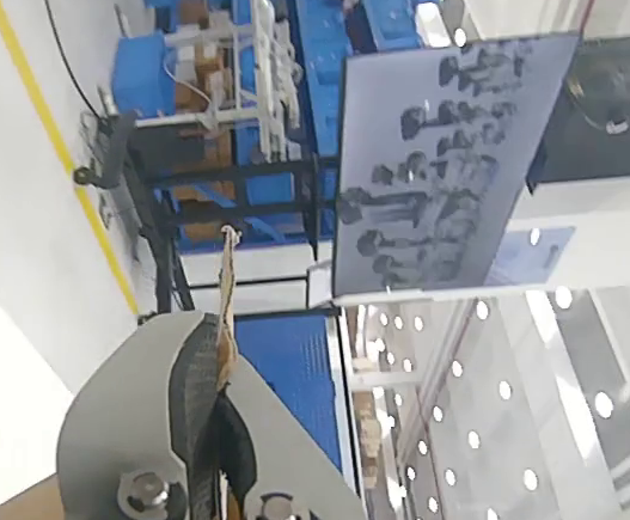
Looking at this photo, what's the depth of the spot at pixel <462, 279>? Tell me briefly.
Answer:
10.2 feet from the camera.
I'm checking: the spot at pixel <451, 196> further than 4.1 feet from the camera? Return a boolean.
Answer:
True
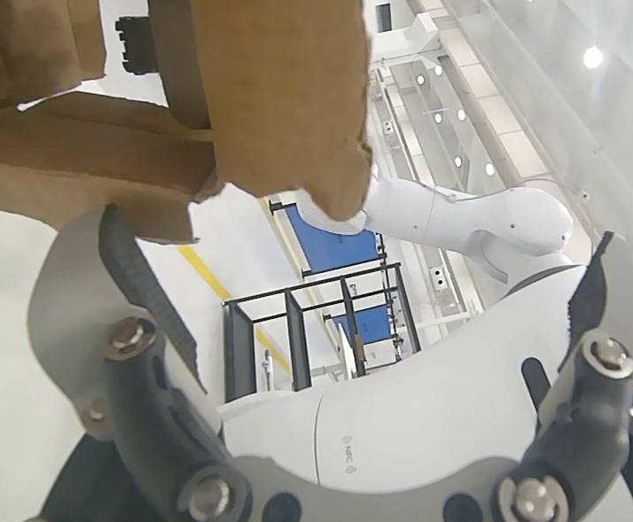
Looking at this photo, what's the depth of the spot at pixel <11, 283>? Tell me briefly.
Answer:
1.3 feet from the camera.
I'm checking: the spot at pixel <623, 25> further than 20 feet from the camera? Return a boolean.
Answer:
False
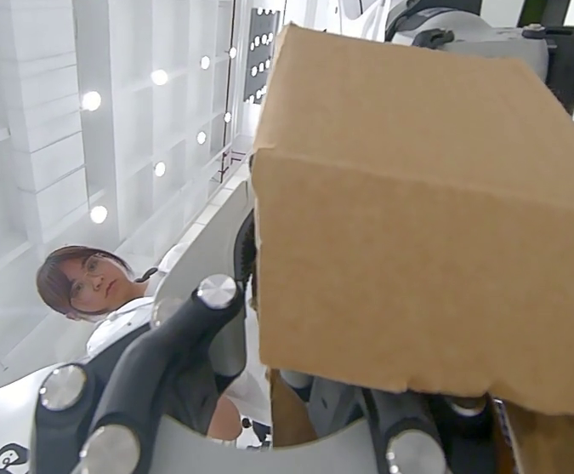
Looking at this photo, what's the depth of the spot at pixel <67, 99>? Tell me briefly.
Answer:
14.2 feet from the camera.
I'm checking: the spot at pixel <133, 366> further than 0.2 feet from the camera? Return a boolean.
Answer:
True
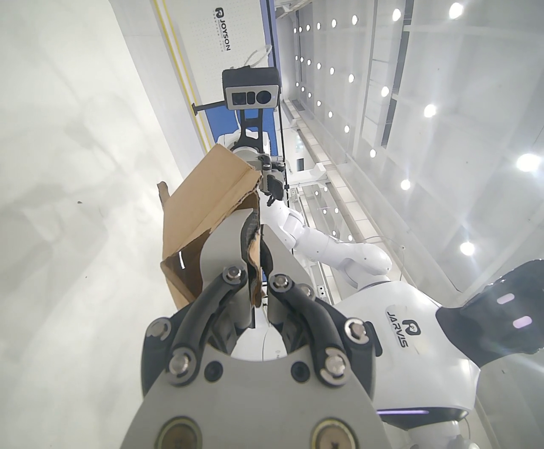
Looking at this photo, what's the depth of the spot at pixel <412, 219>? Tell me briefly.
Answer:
14.3 feet from the camera.
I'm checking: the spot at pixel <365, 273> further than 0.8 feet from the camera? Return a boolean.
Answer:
True
